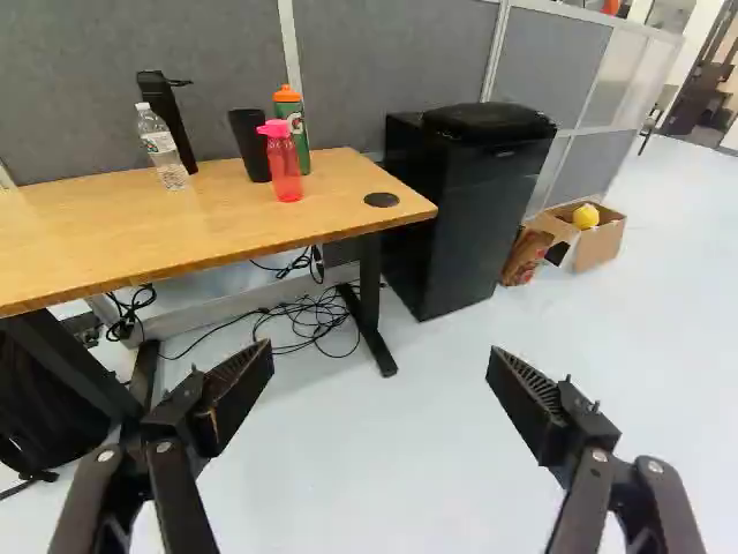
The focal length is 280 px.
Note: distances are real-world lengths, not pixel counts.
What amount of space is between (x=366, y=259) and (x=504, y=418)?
0.776 m

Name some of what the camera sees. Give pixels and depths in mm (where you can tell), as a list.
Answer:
- green bottle [299, 126]: 768 mm
- clear bottle [162, 148]
- open carton [600, 239]: 1649 mm
- pink-red bottle [285, 174]: 665 mm
- black cabinet [462, 219]: 1058 mm
- black cup [248, 146]: 738 mm

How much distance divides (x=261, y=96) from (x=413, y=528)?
4.664 feet

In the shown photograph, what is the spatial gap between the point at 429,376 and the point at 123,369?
1.257 meters

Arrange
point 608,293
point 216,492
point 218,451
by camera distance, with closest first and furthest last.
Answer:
point 218,451 → point 216,492 → point 608,293

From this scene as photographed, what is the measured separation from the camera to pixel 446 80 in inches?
46.17

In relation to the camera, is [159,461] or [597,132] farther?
[597,132]

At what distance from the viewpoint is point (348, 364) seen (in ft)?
3.815

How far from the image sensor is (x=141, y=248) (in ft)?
1.771

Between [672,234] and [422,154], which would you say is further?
[672,234]

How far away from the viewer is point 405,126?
103.0 cm

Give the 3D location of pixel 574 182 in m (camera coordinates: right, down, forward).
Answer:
(1.531, -0.824, 2.127)

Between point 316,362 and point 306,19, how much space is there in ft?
3.970

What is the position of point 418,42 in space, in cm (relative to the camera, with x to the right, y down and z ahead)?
(14.9, -93.8, 103.3)

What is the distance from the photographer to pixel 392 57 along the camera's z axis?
1026 millimetres

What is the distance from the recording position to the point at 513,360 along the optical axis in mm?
158

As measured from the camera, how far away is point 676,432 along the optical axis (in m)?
0.992

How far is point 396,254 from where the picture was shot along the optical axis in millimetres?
1379
